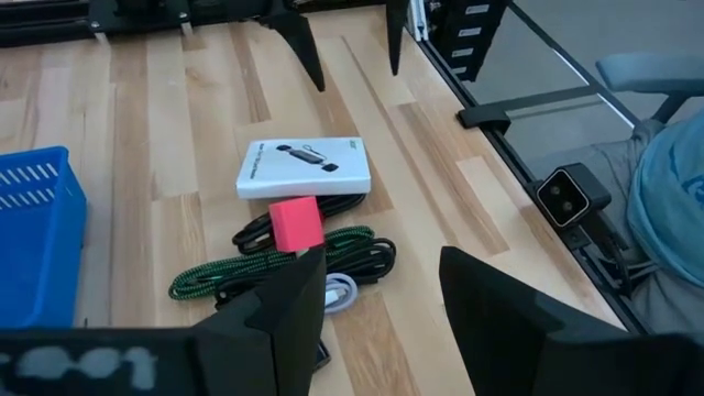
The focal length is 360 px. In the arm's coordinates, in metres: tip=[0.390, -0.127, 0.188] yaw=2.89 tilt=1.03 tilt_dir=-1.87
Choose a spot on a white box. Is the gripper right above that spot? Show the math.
White box: at (292, 166)
Spot straight below the gripper: (352, 393)
Offset right in the image ≈ -0.058 m
Offset up in the image ≈ 0.177 m
Image right, in the arm's axes = (cos(yaw), sin(yaw)) = (cos(2.89), sin(2.89)) = (-0.969, 0.249)
Image up, in the arm's axes = (-sin(yaw), cos(yaw)) = (-0.249, -0.969)
Move = offset right × image right + offset up × image up = -0.058 × (-0.969, 0.249) + 0.177 × (-0.249, -0.969) = (0.012, -0.186) m
Target = tip + move = (0.390, -0.127) + (0.012, -0.186) = (0.402, -0.313) m
Distance to move = √(0.012² + (-0.186)²) = 0.186 m
Lined up (within 0.02 m)? 0.186 ≥ 0.02, so no
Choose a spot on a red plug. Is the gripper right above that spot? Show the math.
Red plug: at (297, 221)
Spot straight below the gripper: (352, 393)
Offset right in the image ≈ -0.045 m
Offset up in the image ≈ 0.108 m
Image right, in the arm's axes = (cos(yaw), sin(yaw)) = (cos(2.89), sin(2.89)) = (-0.969, 0.249)
Image up, in the arm's axes = (-sin(yaw), cos(yaw)) = (-0.249, -0.969)
Move = offset right × image right + offset up × image up = -0.045 × (-0.969, 0.249) + 0.108 × (-0.249, -0.969) = (0.017, -0.116) m
Target = tip + move = (0.390, -0.127) + (0.017, -0.116) = (0.407, -0.243) m
Distance to move = √(0.017² + (-0.116)²) = 0.117 m
Lined up (within 0.02 m)? 0.117 ≥ 0.02, so no
